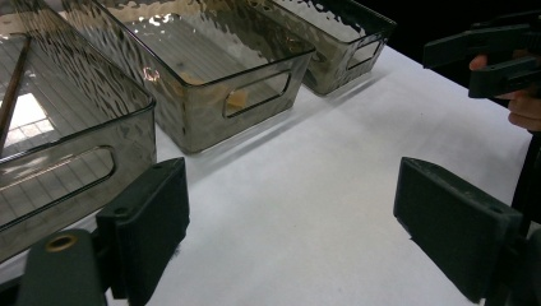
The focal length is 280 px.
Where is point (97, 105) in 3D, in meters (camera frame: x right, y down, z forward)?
(-0.161, -0.045, 0.257)

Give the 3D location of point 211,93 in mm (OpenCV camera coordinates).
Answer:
(-45, -45, 209)

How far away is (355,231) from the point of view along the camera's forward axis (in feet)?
0.777

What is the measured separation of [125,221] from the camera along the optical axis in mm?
63

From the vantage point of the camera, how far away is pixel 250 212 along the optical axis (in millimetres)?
226

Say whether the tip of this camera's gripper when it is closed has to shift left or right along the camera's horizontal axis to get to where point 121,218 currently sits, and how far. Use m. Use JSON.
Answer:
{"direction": "left", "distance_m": 0.044}

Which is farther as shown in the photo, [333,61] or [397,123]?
[397,123]

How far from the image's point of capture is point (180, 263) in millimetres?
188

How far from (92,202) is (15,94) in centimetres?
15.3

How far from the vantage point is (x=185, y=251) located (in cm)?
19.4

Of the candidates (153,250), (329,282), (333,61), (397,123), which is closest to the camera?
(153,250)

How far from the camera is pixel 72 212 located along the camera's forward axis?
6.97 inches

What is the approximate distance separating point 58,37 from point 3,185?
0.571 ft

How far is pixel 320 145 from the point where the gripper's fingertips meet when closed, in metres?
0.192

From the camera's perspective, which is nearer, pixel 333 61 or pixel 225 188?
pixel 225 188

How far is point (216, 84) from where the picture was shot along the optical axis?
0.207 m

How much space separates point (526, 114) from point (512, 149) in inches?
5.98

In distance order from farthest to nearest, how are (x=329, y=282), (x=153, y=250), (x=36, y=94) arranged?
(x=36, y=94), (x=329, y=282), (x=153, y=250)

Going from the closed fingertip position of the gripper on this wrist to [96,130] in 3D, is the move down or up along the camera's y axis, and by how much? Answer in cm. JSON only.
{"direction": "up", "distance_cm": 2.0}

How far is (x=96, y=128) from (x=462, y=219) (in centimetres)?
16.9

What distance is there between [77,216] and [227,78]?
0.141 meters

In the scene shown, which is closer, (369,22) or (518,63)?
(518,63)

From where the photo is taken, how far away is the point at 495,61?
26.8 cm

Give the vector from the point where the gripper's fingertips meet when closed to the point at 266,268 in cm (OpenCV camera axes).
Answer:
(-1.3, 7.5, 8.5)

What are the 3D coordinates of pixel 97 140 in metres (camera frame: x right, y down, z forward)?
(-0.098, -0.007, 0.156)

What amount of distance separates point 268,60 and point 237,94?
63 millimetres

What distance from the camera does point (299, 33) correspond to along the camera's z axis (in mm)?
340
